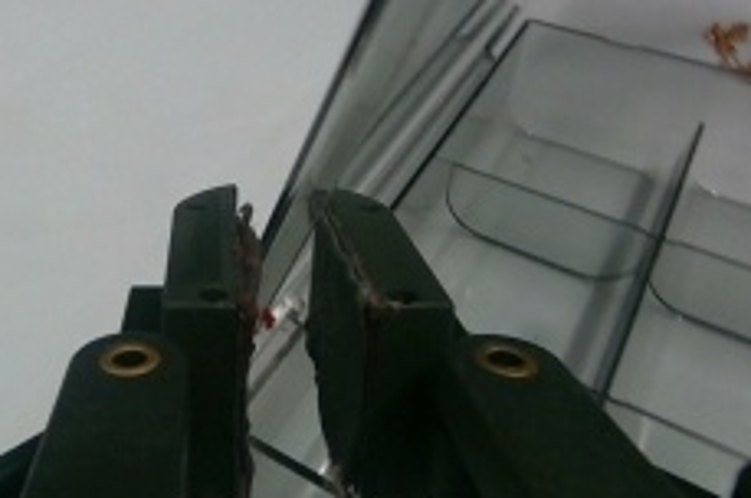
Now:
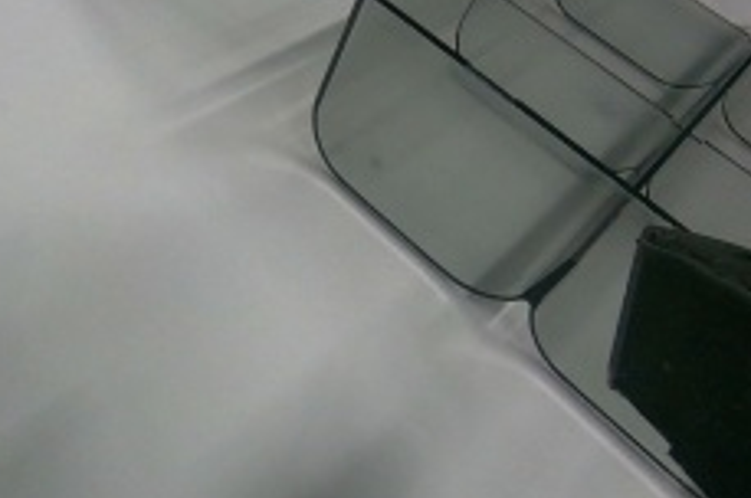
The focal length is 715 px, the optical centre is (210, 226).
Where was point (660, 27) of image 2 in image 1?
[571, 206]
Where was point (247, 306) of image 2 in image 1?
out of view
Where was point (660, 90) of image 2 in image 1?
[589, 287]
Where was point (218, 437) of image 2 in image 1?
out of view
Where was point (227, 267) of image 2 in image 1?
out of view
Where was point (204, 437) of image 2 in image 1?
out of view
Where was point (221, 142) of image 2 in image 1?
out of view
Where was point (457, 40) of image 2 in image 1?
hidden
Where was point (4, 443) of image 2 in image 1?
out of view
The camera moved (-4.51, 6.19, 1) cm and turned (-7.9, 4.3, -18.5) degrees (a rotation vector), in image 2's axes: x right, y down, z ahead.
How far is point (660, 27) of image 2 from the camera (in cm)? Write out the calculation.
In image 1: (571, 206)
Lens distortion: small
Corrected for the turn = (571, 206) rotated by (7.9, -4.3, 18.5) degrees = (511, 215)
Disparity in y = 215 - 27 = 188 px
Pixels from centre = 215 - 226 = -11 px
Depth = (focal length * move down - pixels from centre * move ahead) / disparity = (715 * 6.19 - (-11) * 1) / 188 = (4425.85 - (-11)) / 188 = 4436.85 / 188 = 23.6 cm
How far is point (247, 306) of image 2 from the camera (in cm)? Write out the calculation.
In image 1: out of view, so can't triangulate
Depth ~ 14.0 cm
